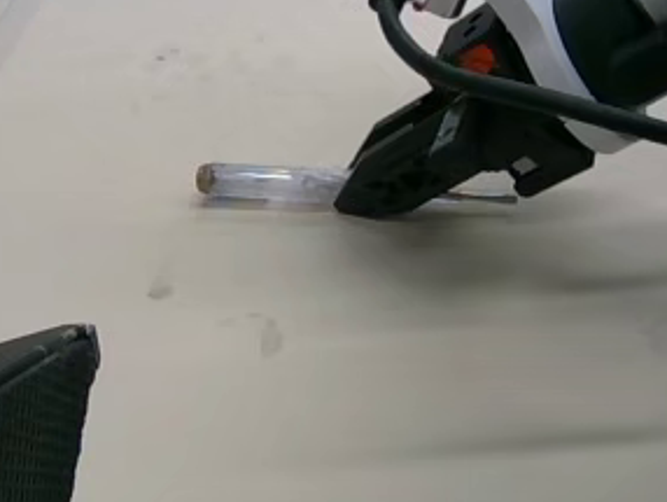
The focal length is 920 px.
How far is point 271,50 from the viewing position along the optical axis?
0.53m

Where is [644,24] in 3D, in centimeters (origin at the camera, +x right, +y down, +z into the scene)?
(9.5, -6.9, 28.4)

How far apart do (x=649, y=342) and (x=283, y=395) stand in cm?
12.2

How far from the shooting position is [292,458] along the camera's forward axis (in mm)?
281

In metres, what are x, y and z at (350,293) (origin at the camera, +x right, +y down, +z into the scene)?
(0.006, 0.016, 0.340)

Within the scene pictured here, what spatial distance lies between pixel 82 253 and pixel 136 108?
0.434 feet

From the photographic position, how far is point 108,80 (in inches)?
20.85

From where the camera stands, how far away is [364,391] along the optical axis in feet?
0.98

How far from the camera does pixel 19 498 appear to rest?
0.08 m

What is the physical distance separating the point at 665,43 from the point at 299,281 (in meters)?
0.15

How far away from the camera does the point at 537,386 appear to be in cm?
29.3

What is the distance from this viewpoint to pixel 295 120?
457 millimetres

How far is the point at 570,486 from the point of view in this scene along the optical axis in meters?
0.26

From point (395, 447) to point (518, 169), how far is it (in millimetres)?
114

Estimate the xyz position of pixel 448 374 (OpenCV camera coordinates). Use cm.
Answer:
(3.7, 4.1, 30.1)

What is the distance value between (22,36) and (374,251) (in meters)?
0.36

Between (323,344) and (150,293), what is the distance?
7.9cm

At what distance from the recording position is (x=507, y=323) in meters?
0.32
